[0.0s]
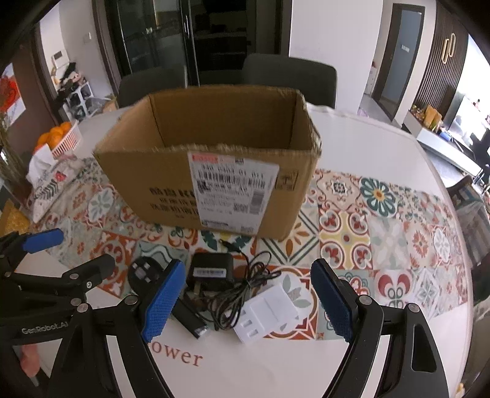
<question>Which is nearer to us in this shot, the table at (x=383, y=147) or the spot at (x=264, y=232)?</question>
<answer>The spot at (x=264, y=232)</answer>
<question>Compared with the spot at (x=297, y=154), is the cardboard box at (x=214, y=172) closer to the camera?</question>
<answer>No</answer>
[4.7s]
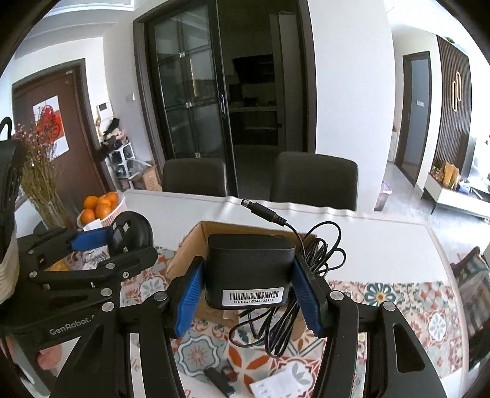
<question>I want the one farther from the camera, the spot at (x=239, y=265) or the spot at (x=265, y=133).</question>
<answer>The spot at (x=265, y=133)</answer>
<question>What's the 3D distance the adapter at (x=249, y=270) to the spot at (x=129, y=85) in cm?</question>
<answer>About 215.8 cm</answer>
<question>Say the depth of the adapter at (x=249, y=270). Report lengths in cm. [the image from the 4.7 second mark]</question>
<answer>About 10.1 cm</answer>
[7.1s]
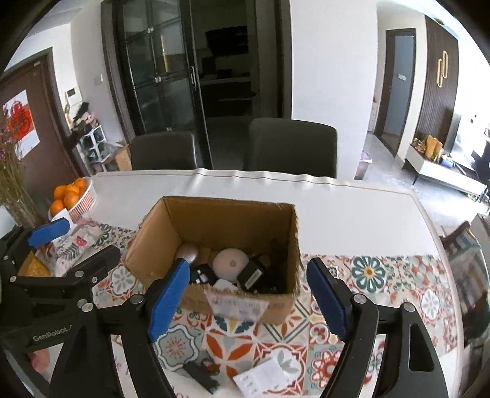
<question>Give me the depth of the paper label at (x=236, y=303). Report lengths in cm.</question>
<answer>About 20.9 cm</answer>
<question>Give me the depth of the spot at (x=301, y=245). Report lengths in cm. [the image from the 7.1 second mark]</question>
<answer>About 40.6 cm</answer>
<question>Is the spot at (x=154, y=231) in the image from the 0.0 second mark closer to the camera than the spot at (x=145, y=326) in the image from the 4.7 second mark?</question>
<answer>No</answer>
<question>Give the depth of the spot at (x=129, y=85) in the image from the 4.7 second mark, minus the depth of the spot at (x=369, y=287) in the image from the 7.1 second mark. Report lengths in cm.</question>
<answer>101.3 cm</answer>
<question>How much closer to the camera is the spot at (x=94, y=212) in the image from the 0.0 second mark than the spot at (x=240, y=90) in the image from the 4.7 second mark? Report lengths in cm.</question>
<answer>251.3 cm</answer>
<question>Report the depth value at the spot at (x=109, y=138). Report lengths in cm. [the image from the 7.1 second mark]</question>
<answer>About 153.8 cm</answer>
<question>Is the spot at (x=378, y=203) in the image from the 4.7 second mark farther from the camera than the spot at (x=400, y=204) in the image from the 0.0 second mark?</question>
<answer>Yes</answer>
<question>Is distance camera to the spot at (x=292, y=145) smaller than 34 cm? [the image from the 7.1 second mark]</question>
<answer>No</answer>
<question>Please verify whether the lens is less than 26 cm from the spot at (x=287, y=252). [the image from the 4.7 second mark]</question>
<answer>Yes</answer>
